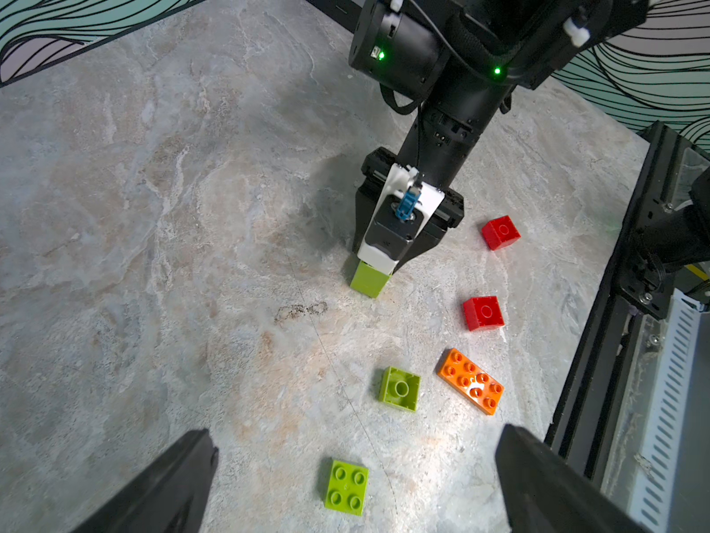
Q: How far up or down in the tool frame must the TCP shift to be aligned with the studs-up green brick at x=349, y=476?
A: It's 17.4 cm down.
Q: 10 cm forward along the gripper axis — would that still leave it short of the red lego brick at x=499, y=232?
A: Yes
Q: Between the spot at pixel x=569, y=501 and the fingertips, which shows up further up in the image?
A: The fingertips are further up in the image.
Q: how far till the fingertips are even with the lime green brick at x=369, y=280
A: Something like 20.6 cm.
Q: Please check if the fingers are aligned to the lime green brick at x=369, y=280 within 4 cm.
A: No
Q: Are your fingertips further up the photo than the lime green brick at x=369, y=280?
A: No.
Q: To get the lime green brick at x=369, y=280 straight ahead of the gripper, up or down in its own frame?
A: You'd move down.
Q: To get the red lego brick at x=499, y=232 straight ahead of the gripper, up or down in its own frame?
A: It's down.
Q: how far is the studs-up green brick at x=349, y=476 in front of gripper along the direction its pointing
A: Around 9.2 cm forward.
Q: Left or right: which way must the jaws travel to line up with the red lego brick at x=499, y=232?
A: Right, judging by the image.
